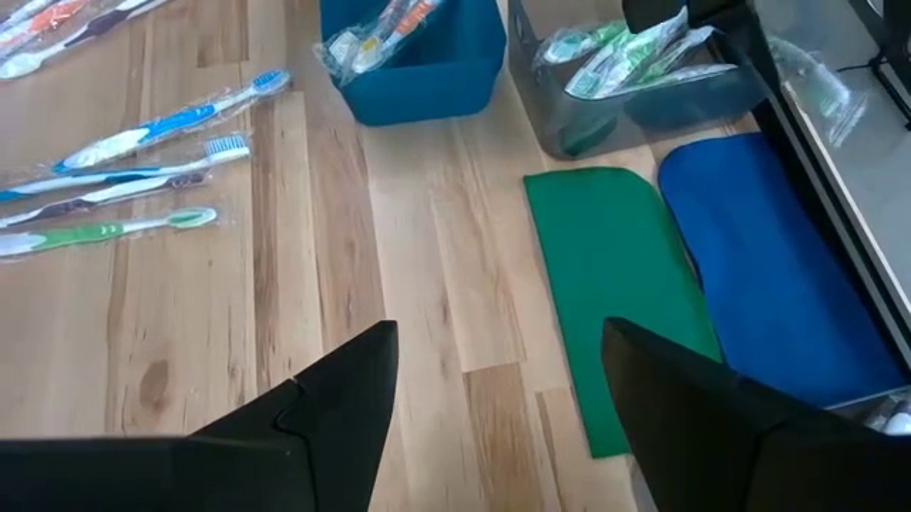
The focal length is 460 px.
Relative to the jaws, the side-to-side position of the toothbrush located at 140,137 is 261 mm left.
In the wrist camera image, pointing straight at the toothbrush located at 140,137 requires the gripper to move up.
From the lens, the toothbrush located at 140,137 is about 350 mm away.
